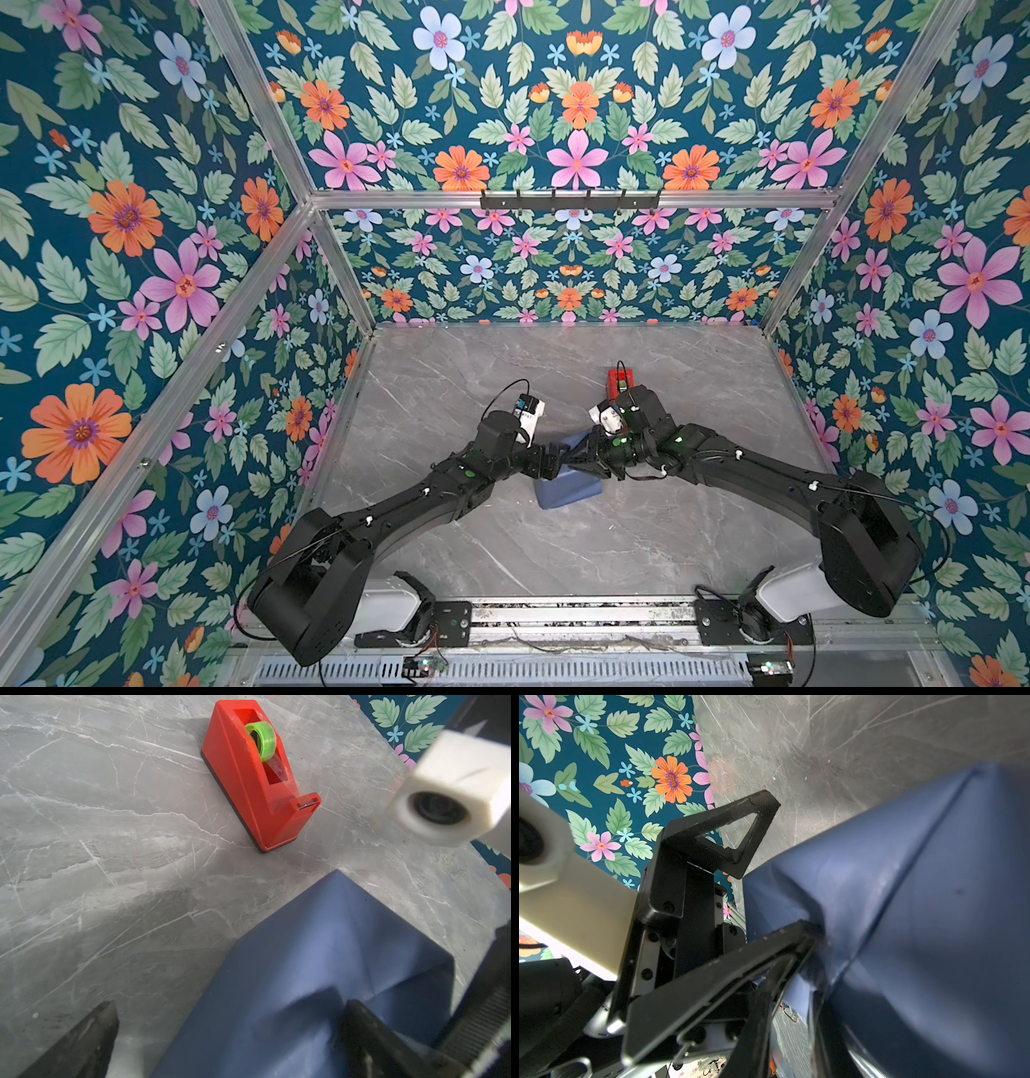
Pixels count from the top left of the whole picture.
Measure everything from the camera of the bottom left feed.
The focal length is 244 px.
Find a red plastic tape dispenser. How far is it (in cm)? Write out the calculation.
Pixel: (247, 780)
Opposite edges: (225, 790), (284, 752)
Apparent size = √((284 − 225)² + (790 − 752)²) = 70 px
Physical size ≈ 7.8 cm
Depth = focal length × physical size / apparent size = 244 × 7.8 / 70 = 27.2 cm
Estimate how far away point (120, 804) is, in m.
0.247
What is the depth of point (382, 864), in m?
0.361
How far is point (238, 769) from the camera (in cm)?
27.1
